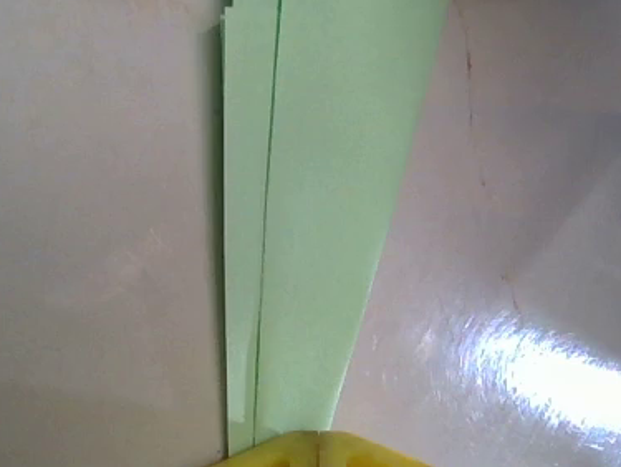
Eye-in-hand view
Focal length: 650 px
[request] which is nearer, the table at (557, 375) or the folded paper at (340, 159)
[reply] the folded paper
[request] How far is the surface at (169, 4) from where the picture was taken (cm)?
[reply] 6.6 cm
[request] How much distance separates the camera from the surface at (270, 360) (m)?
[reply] 0.087 m
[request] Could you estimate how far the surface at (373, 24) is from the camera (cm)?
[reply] 9.0 cm
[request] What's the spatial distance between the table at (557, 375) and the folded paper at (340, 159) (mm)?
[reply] 114 mm
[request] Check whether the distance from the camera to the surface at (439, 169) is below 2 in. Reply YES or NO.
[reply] NO
